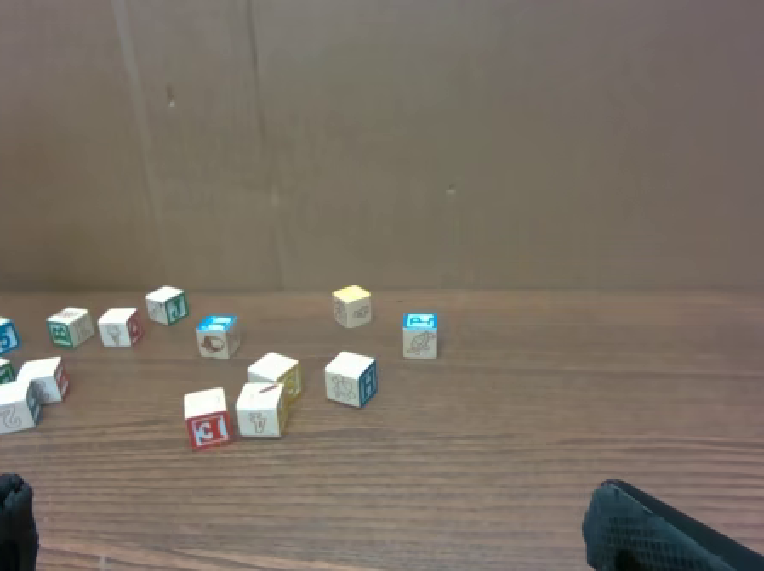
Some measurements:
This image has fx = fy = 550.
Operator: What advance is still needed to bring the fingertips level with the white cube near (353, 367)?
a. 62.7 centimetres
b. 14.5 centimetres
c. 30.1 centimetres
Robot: c. 30.1 centimetres
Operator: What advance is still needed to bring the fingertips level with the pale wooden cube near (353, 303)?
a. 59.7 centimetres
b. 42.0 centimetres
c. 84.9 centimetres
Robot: b. 42.0 centimetres
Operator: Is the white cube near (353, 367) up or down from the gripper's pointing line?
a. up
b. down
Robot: b. down
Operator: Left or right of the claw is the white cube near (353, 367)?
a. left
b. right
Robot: b. right
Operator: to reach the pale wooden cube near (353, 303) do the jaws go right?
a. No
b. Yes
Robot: b. Yes
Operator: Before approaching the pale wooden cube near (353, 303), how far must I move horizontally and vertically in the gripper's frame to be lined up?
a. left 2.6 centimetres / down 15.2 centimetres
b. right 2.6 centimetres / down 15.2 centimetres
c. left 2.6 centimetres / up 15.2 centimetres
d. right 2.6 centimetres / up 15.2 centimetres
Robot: b. right 2.6 centimetres / down 15.2 centimetres
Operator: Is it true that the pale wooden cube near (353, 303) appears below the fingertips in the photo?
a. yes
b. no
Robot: b. no
